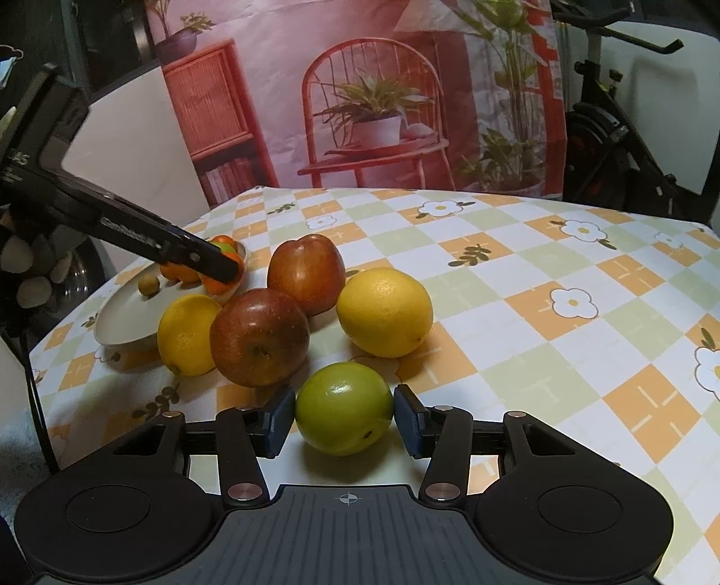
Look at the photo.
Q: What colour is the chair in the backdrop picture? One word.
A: Red
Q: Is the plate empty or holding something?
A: Holding some fruit
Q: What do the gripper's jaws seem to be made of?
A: Black plastic
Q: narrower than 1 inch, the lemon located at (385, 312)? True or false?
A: false
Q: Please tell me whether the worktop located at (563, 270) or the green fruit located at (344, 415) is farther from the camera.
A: the worktop
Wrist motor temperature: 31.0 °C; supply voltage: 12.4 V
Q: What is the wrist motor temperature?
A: 31.0 °C
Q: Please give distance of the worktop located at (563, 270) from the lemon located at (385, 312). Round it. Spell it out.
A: seven inches
